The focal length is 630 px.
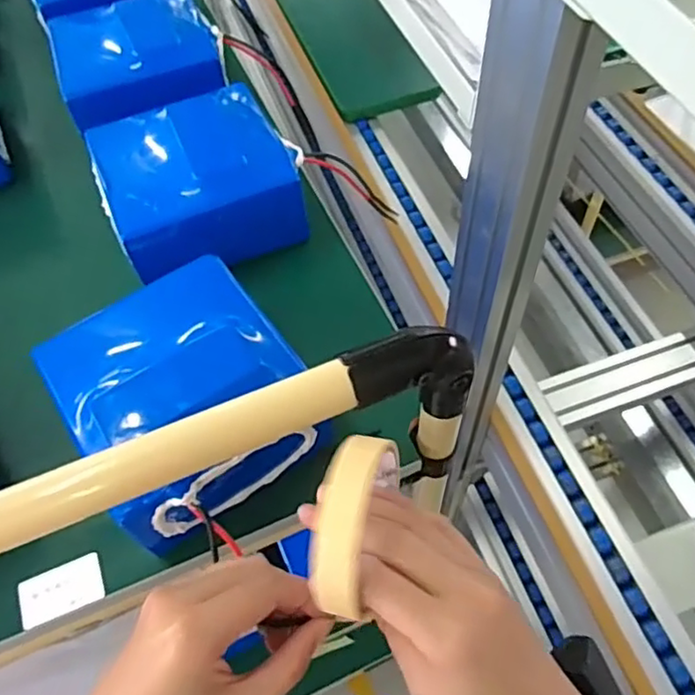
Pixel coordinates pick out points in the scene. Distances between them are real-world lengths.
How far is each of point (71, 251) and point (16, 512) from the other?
0.337m

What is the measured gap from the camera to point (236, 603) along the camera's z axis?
0.293 meters

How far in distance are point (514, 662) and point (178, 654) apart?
0.491ft

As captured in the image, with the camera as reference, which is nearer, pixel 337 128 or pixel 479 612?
pixel 479 612

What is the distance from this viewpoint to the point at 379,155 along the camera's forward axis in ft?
3.899

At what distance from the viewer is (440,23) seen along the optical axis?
1.903 ft

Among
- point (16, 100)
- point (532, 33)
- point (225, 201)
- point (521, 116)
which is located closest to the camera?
point (532, 33)

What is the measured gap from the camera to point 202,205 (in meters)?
0.494

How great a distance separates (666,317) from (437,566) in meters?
1.361

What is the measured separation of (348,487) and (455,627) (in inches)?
3.05

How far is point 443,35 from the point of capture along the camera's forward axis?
569 mm

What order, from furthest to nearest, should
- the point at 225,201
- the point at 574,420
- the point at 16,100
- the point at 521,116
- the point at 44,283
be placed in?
the point at 574,420 > the point at 16,100 > the point at 44,283 > the point at 225,201 > the point at 521,116

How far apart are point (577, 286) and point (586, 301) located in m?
0.044

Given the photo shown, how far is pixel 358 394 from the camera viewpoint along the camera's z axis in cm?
32.8

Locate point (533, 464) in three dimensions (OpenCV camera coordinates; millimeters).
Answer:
(243, 154, 811)

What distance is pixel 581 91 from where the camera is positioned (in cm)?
42.0

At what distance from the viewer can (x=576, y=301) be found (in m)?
1.462

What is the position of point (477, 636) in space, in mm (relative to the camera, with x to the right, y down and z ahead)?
(58, 129, 275)

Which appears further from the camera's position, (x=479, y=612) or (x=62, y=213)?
(x=62, y=213)

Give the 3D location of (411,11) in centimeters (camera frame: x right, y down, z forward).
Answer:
(6.1, -31.4, 59.7)

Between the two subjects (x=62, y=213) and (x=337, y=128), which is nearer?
(x=62, y=213)

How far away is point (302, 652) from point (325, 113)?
1.043 meters

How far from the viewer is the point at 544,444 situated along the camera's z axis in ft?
2.741
